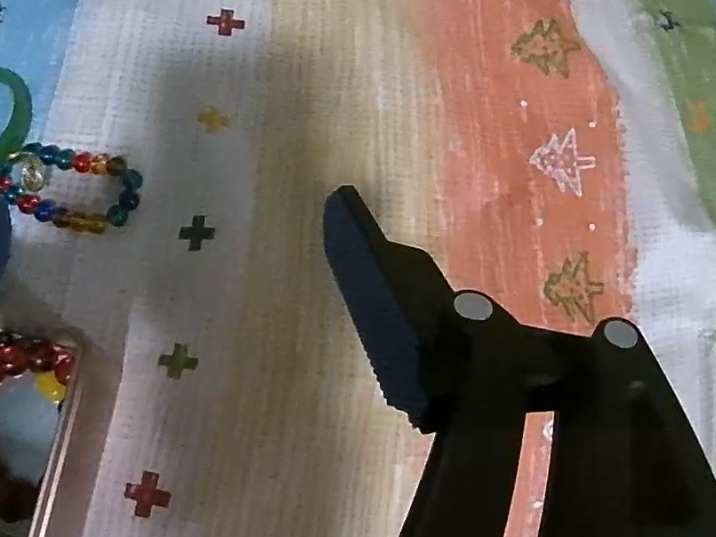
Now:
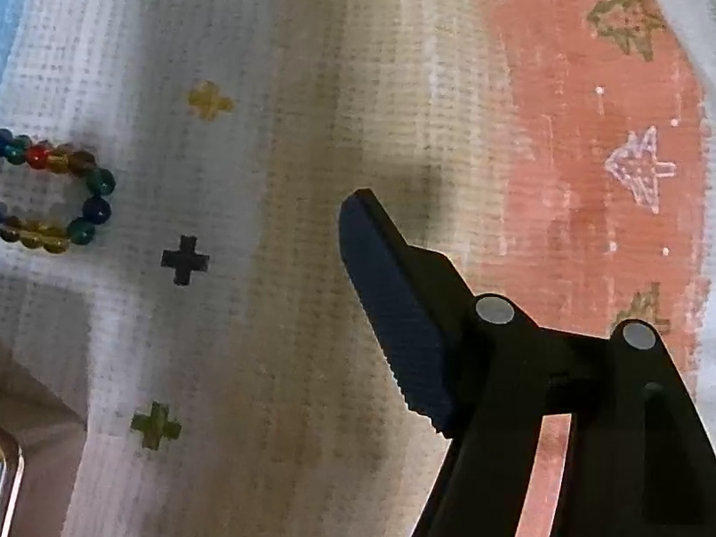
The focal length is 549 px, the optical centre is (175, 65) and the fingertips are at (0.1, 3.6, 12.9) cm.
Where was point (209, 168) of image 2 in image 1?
[214, 167]
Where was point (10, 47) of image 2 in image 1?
[56, 83]
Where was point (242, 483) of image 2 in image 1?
[249, 402]
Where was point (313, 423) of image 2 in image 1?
[301, 350]
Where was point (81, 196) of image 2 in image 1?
[117, 190]
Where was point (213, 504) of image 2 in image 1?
[226, 421]
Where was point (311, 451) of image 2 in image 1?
[301, 371]
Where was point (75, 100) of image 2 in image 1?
[109, 122]
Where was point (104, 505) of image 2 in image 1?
[138, 430]
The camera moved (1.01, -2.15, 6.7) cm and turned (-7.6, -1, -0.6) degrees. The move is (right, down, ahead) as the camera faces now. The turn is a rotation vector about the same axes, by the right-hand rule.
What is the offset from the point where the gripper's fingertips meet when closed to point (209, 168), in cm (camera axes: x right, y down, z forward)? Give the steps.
In image 1: (214, 167)
Lens distortion: small
Corrected for the turn = (214, 167) rotated by (7.6, 1, 0.6) degrees = (222, 94)
Shift in y = 94 − 168 = -74 px
Pixels from centre = 94 − 65 = 29 px
Depth = (focal length × move down − pixels from centre × move ahead) ÷ shift = (549 × (-2.15) − 29 × 6.7) ÷ (-74) = (-1180.35 − 194.3) ÷ (-74) = -1374.65 ÷ (-74) = 18.6 cm
Right of the camera = (x − centre x) × depth ÷ focal length = (209 − 175) × 18.6 ÷ 549 = 1.2 cm
Down from the camera = (y − centre y) × depth ÷ focal length = (168 − 65) × 18.6 ÷ 549 = 3.5 cm
Offset = (right, down, depth) − fingertips = (1.2, 3.5, 18.6) − (0.1, 3.6, 12.9) = (1.1, -0.1, 5.7) cm
Between the fingers? no
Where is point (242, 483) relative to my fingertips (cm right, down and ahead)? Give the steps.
In image 1: (249, 402)
Lens distortion: too large to triangulate
Depth by eye ≈ 13.2 cm
Right of the camera ≈ 2.1 cm
Down from the camera ≈ 12.9 cm
Offset = (right, down, depth) − fingertips = (2.1, 12.9, 13.2) − (0.1, 3.6, 12.9) = (2.0, 9.3, 0.3) cm
Between the fingers? no
